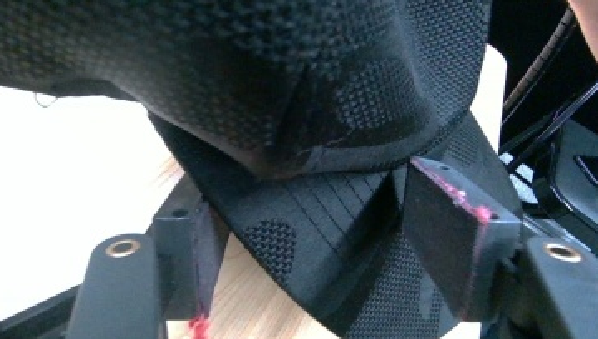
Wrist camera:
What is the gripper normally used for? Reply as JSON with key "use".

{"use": "grasping and holding objects"}

Tell me the distance between the spot at (263,63) and the surface at (424,155). (in centimeters)

Approximately 8.5 cm

How far does the surface at (346,253) lie from the point of view of this shot? (in centimeters)

Approximately 12.4 cm

please estimate depth for the spot at (263,63)
(in centimeters)

Approximately 6.5 cm

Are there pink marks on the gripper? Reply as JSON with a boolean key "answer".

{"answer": true}

Find the depth of the surface at (424,155). (in centimeters)

Approximately 13.2 cm

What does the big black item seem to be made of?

It seems to be made of woven mesh fabric.

